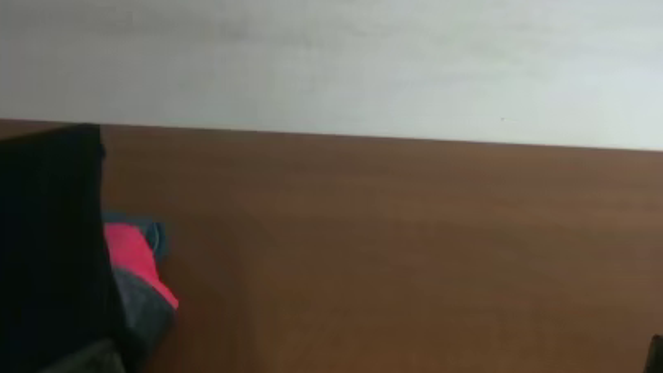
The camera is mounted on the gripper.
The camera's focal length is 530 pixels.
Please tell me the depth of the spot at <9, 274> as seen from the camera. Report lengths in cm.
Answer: 34.0 centimeters
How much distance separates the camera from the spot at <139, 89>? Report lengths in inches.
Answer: 25.2 inches
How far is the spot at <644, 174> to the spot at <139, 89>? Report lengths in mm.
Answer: 590 millimeters
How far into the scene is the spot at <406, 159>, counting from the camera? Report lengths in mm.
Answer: 602 millimeters
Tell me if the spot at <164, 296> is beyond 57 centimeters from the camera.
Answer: No
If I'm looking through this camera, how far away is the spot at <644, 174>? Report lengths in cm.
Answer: 57.3 centimeters
